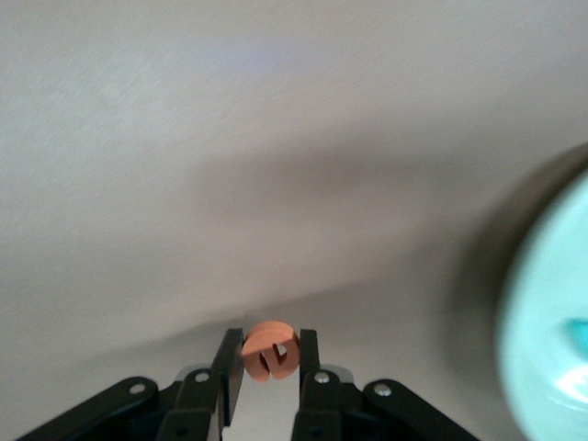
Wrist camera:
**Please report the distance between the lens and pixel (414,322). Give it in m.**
0.187 m

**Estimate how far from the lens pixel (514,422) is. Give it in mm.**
205 mm

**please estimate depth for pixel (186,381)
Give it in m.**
0.116 m

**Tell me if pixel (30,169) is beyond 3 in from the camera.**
yep

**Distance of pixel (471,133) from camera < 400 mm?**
yep

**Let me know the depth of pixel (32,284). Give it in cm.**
17.0 cm

